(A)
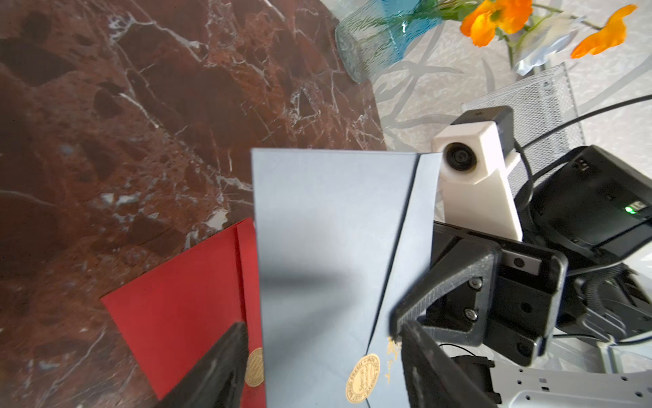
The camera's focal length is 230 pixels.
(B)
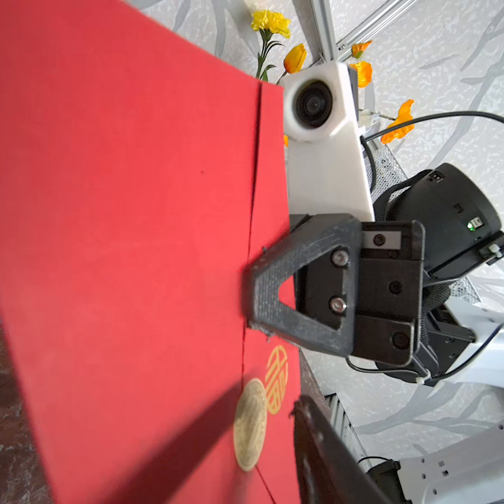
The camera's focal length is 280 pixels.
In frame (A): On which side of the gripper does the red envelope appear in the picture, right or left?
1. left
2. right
1.

